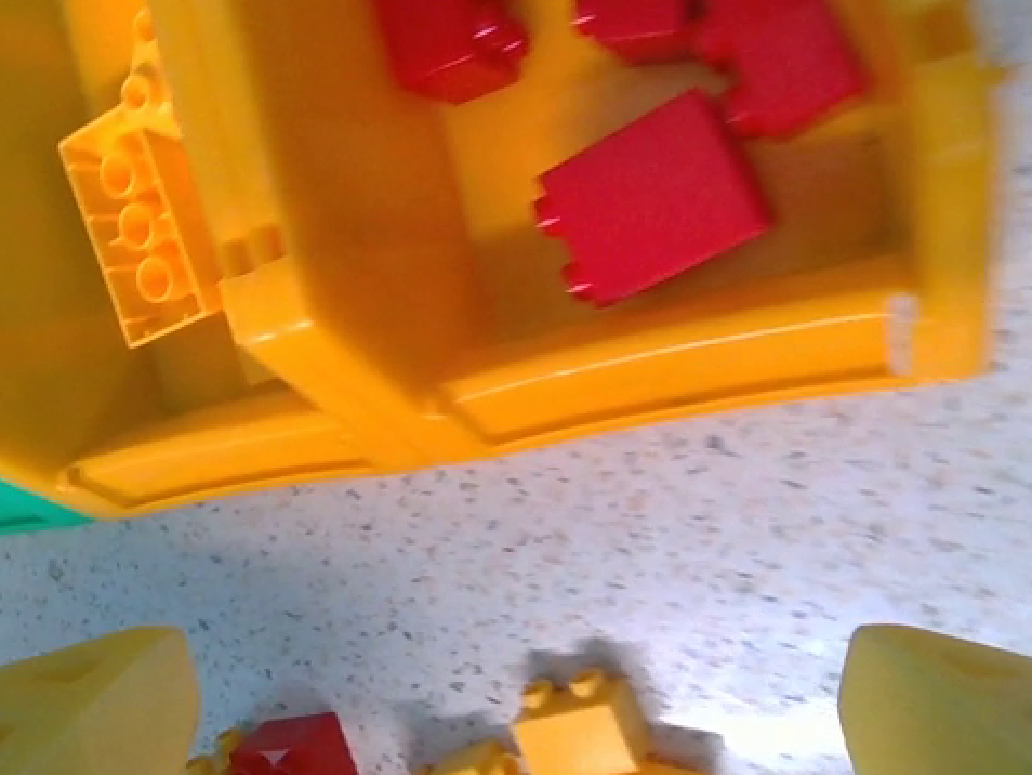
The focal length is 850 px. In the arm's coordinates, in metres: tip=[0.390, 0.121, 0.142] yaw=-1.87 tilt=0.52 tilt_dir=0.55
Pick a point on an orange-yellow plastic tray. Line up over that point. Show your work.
Orange-yellow plastic tray: pixel (673, 379)
Spot straight below the gripper: (716, 430)
Error right in the picture ≈ -0.003 m
Error up in the picture ≈ 0.019 m
Picture right, in the arm's axes = (cos(yaw), sin(yaw)) = (cos(-1.87), sin(-1.87)) = (-0.295, -0.956)
Picture up, in the arm's axes = (-sin(yaw), cos(yaw)) = (0.956, -0.295)
Move = error right × picture right + error up × picture up = -0.003 × (-0.295, -0.956) + 0.019 × (0.956, -0.295) = (0.019, -0.003) m
New position = tip + move = (0.390, 0.121) + (0.019, -0.003) = (0.409, 0.118) m
Distance to move = √(0.019² + (-0.003)²) = 0.019 m
Lined up before moving (within 0.02 m)? 0.019 < 0.02, so yes
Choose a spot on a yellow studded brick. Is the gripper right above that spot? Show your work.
Yellow studded brick: pixel (143, 234)
Spot straight below the gripper: (716, 430)
Error right in the picture ≈ -0.162 m
Error up in the picture ≈ 0.050 m
Picture right, in the arm's axes = (cos(yaw), sin(yaw)) = (cos(-1.87), sin(-1.87)) = (-0.295, -0.956)
Picture up, in the arm's axes = (-sin(yaw), cos(yaw)) = (0.956, -0.295)
Move = error right × picture right + error up × picture up = -0.162 × (-0.295, -0.956) + 0.050 × (0.956, -0.295) = (0.096, 0.140) m
New position = tip + move = (0.390, 0.121) + (0.096, 0.140) = (0.486, 0.261) m
Distance to move = √(0.096² + 0.140²) = 0.170 m
Lined up (within 0.02 m)? 0.170 ≥ 0.02, so no
